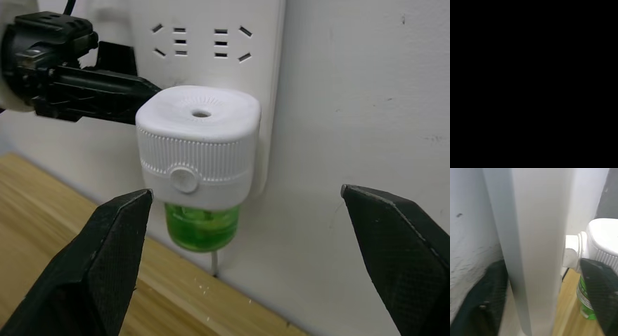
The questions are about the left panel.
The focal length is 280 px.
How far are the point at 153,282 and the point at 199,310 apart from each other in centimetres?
7.1

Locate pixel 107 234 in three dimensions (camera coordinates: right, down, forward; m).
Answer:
(-0.029, 0.017, 0.067)

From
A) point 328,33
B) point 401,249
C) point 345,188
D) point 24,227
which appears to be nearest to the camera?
point 401,249

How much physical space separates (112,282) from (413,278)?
7.3 centimetres

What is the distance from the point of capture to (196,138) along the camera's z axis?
114 millimetres

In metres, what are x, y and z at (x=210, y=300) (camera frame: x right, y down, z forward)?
(-0.019, 0.168, 0.340)

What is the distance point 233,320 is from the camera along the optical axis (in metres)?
0.321

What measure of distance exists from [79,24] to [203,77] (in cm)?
8.2

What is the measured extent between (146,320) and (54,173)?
340 millimetres

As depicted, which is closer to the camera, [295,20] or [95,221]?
[95,221]

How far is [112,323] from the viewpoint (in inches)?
2.57

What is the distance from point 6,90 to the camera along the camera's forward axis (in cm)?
15.2

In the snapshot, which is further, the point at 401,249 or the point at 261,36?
the point at 261,36

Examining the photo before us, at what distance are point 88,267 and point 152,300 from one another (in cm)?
32.0

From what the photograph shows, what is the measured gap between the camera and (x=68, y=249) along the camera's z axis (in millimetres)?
67

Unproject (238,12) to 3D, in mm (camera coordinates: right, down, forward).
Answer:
(7, -84, 149)

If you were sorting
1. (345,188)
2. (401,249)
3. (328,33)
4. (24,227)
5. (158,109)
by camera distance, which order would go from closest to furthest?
(401,249) → (345,188) → (158,109) → (328,33) → (24,227)

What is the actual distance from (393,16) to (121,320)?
0.643 ft

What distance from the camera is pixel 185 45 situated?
16.5cm

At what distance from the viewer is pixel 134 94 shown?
154mm

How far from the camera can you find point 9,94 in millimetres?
154

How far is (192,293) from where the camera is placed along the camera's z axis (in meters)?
0.347

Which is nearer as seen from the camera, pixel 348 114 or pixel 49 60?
pixel 49 60
